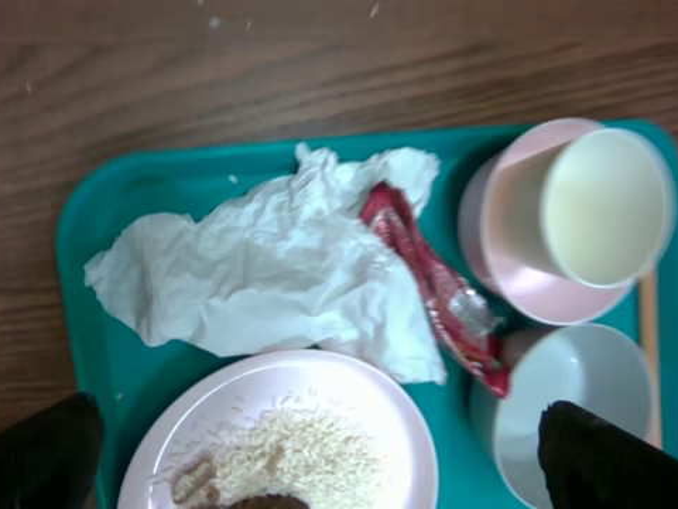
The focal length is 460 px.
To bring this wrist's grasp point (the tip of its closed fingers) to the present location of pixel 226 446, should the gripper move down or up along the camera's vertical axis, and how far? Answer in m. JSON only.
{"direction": "down", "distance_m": 0.075}

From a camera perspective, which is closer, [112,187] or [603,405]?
[112,187]

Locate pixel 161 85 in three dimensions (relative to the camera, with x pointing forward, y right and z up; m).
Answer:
(0.247, -0.097, 0.092)

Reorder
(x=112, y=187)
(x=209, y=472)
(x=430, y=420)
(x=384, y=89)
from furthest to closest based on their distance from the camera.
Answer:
(x=430, y=420) → (x=384, y=89) → (x=209, y=472) → (x=112, y=187)

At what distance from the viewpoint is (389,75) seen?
28.3 centimetres

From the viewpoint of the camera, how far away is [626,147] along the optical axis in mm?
222

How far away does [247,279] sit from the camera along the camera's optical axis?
225 mm

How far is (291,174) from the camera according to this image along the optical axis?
264mm

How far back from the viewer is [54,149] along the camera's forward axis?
23.4 cm

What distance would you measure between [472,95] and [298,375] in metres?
0.21

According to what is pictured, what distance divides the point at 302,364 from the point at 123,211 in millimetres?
130

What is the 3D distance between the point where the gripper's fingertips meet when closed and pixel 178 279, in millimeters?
141

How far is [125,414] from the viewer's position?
0.25 meters

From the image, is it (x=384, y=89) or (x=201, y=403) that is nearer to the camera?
(x=201, y=403)

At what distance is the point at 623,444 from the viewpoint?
0.242 feet

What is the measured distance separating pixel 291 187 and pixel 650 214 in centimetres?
18.0

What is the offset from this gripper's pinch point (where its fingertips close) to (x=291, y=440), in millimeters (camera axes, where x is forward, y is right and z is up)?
(171, -24, -74)

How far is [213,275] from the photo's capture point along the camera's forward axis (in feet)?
0.72

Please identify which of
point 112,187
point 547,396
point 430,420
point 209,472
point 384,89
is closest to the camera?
point 112,187

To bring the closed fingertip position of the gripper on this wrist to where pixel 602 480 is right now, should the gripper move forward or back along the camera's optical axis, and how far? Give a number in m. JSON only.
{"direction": "back", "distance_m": 0.019}

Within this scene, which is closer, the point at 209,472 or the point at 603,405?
the point at 209,472

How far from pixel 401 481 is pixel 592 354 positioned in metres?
0.15

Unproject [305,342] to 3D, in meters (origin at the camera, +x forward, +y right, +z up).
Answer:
(0.257, -0.019, -0.049)

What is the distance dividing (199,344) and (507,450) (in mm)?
221

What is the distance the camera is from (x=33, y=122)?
23.0 cm

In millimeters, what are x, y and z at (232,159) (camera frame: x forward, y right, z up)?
(245, -58, 51)

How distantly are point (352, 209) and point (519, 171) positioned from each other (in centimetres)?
8.9
